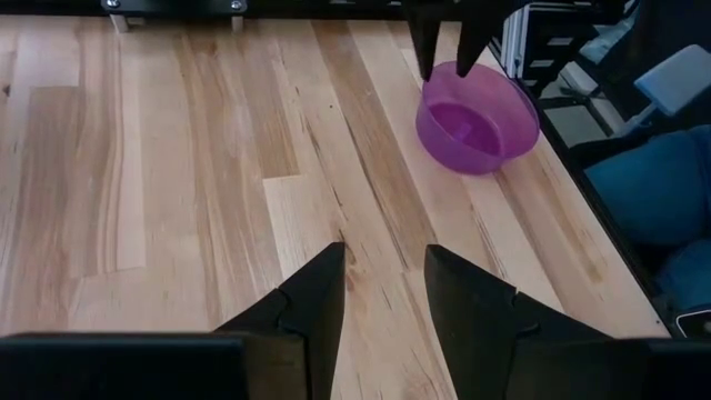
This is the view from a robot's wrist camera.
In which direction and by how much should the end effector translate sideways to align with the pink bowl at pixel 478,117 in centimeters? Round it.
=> right: 12
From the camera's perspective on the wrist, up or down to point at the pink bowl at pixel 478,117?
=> up
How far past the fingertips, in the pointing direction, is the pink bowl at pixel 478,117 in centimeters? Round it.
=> 31
